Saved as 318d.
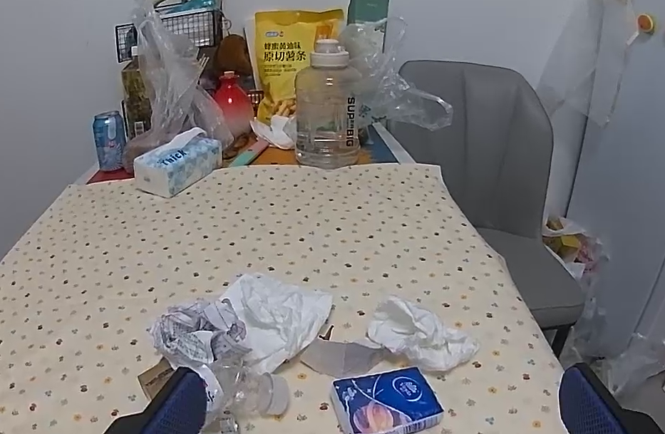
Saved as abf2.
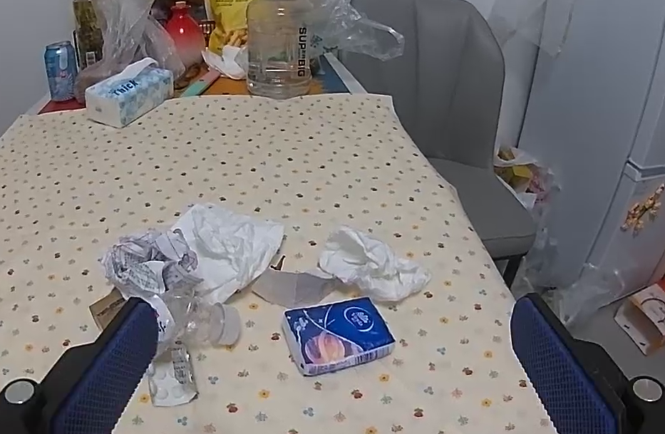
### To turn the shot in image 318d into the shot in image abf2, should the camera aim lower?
Yes.

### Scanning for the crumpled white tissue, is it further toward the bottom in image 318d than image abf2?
Yes.

